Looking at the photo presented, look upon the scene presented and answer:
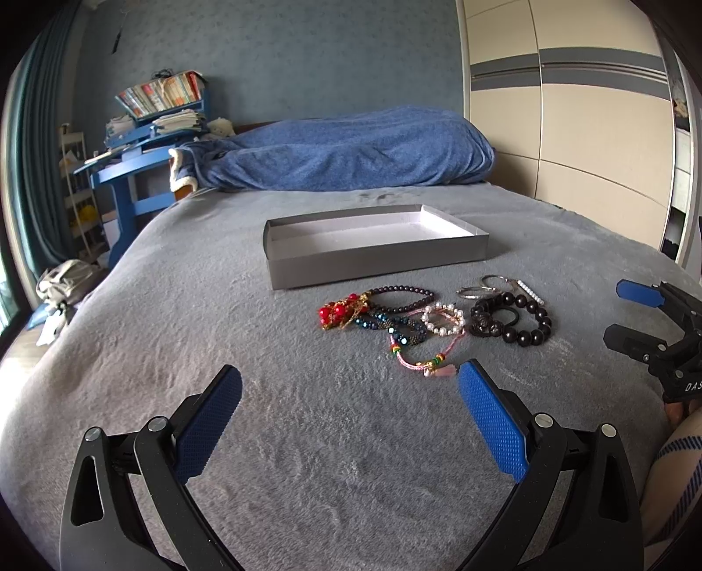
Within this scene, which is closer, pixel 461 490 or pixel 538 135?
pixel 461 490

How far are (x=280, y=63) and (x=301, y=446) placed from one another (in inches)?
78.80

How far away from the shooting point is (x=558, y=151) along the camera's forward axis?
1.04 metres

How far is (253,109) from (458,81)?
5.229ft

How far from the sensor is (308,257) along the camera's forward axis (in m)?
0.27

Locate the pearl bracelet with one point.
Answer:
[443, 319]

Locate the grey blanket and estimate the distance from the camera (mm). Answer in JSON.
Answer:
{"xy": [219, 333], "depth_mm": 225}

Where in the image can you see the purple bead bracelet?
[405, 295]

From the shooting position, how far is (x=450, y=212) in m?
0.60

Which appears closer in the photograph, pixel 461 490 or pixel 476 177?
pixel 461 490

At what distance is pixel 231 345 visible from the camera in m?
0.21

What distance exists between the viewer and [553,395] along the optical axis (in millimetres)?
143

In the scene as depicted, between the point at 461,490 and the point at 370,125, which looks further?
the point at 370,125

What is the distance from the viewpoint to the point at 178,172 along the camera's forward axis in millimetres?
808

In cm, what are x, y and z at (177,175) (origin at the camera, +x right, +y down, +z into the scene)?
(-66.1, -43.7, 80.9)

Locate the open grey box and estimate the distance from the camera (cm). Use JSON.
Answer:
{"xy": [377, 257], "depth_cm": 29.6}

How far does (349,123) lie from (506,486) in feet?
4.50

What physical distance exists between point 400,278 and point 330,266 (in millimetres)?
83

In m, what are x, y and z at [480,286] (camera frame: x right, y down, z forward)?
(0.149, -0.004, 0.286)

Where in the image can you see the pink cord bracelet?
[420,356]

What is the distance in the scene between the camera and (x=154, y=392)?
0.514 feet

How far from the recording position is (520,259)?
0.35 metres
